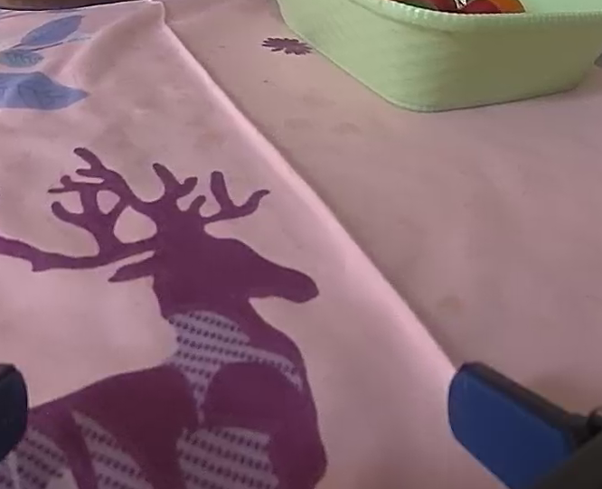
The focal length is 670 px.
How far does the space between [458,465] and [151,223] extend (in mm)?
125

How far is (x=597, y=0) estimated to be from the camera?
342 mm

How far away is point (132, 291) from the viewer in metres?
0.20

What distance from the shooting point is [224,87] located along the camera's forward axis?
0.988 ft

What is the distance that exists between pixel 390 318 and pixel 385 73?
0.14 m

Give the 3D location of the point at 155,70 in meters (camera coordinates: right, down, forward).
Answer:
(-0.068, -0.083, 0.308)

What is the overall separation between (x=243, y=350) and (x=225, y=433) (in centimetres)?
2.8

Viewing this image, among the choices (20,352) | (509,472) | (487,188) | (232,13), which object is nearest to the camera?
(509,472)

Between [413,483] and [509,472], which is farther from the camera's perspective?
[413,483]

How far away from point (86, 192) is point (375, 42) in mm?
141

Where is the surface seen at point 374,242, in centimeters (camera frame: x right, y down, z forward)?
(2.5, -0.1, 22.7)

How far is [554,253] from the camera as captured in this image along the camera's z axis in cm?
23.7

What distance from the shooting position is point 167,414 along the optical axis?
16.7cm

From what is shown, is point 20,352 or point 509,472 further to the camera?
point 20,352

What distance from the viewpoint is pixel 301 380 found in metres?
0.18

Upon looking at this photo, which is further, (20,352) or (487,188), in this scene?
(487,188)

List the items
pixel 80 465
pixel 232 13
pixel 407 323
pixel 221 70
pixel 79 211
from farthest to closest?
pixel 232 13
pixel 221 70
pixel 79 211
pixel 407 323
pixel 80 465

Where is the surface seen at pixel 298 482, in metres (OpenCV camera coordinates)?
(0.000, 0.058, 0.159)

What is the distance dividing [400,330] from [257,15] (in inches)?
9.62

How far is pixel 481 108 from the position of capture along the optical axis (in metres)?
0.31

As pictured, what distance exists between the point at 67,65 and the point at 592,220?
0.815 feet

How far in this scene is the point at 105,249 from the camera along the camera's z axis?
0.693ft

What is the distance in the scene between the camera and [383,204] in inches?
9.63
